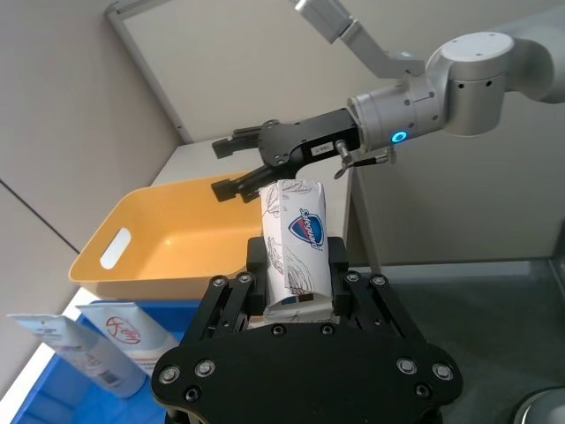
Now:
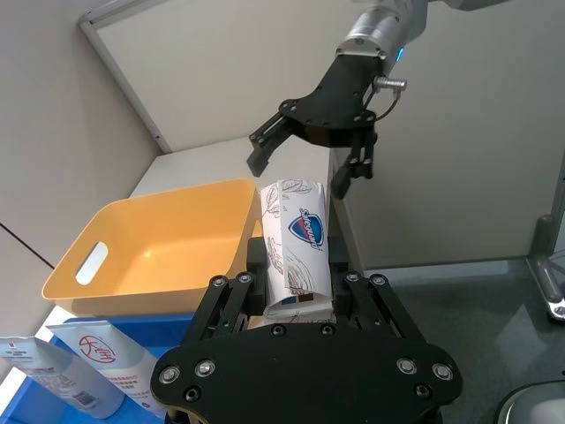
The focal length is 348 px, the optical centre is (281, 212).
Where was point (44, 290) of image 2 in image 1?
[71, 272]
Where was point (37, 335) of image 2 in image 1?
[65, 313]
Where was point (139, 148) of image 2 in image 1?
[161, 138]
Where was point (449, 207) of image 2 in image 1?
[470, 204]
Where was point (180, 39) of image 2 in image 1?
[204, 29]
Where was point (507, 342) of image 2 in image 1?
[525, 343]
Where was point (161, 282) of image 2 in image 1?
[181, 269]
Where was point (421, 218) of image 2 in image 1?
[441, 215]
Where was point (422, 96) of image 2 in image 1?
hidden
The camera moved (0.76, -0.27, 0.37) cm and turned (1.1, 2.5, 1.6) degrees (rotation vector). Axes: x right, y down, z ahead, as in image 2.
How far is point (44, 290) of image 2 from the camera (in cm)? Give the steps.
In image 1: (71, 272)
Lens distortion: small
Without the rotation = (71, 272) rotated by (-1.1, -2.5, -1.6) degrees = (51, 287)
Shift in x = 51 - 44 = 7 px, too small to triangulate
Depth by eye ≈ 48.1 cm
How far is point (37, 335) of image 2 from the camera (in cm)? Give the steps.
In image 1: (65, 313)
Lens distortion: small
Without the rotation = (65, 313) rotated by (-1.1, -2.5, -1.6) degrees = (45, 330)
Shift in x = 45 - 37 = 8 px, too small to triangulate
Depth by eye ≈ 59.1 cm
